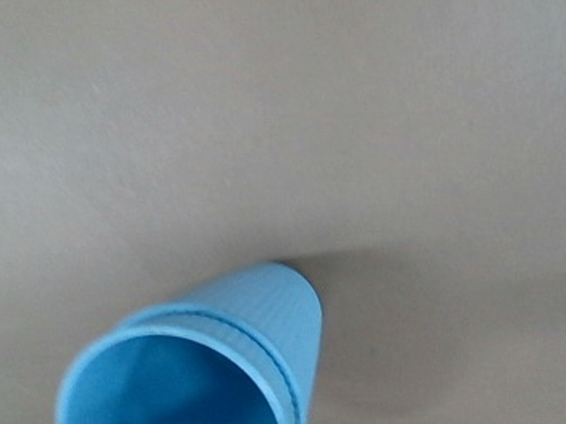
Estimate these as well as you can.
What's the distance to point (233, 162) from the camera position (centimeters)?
approx. 32.3 cm

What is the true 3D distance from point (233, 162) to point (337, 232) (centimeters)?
approx. 6.4 cm

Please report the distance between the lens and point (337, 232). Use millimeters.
approx. 317 mm

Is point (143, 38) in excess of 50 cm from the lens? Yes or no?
no

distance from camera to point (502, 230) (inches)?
approx. 11.8 in

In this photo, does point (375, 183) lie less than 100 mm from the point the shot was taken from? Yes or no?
no

